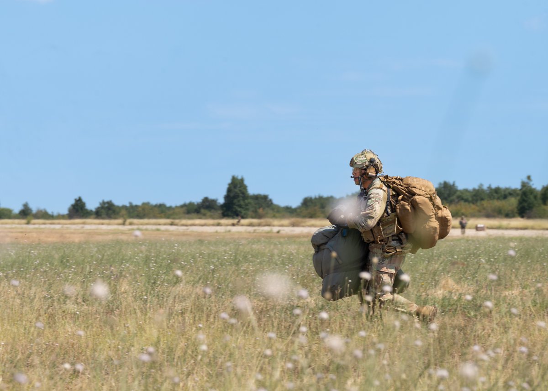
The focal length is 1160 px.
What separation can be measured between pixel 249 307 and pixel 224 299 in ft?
18.8

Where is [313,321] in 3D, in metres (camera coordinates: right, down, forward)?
(0.42, 1.35, 12.37)

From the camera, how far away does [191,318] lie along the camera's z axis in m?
11.9

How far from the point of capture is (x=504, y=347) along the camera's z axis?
9.80 metres

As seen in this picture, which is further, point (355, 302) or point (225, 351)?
point (355, 302)

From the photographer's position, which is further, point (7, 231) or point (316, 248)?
point (7, 231)

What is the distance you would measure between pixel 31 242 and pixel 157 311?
89.9 ft

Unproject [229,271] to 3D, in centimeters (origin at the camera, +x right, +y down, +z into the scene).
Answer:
(-72, 125, 1903)

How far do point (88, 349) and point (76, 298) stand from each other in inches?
172

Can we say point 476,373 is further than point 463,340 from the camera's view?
No

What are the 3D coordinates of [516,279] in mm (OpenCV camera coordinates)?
(3654, 1265, 17516)

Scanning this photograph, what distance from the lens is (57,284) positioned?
1614cm

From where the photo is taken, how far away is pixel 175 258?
2298cm

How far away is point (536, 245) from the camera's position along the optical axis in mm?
35094

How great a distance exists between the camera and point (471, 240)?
50312mm

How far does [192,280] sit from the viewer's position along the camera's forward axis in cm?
1714

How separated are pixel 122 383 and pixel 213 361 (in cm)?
199

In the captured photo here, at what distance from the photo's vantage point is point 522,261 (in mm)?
22234

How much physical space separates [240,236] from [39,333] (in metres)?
61.9

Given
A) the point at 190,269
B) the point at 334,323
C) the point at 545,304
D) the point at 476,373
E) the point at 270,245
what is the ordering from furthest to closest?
the point at 270,245
the point at 190,269
the point at 545,304
the point at 334,323
the point at 476,373

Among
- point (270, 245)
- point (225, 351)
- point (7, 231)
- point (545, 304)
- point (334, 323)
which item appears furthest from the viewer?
point (7, 231)

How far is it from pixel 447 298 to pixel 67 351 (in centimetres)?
537

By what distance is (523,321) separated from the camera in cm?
1170
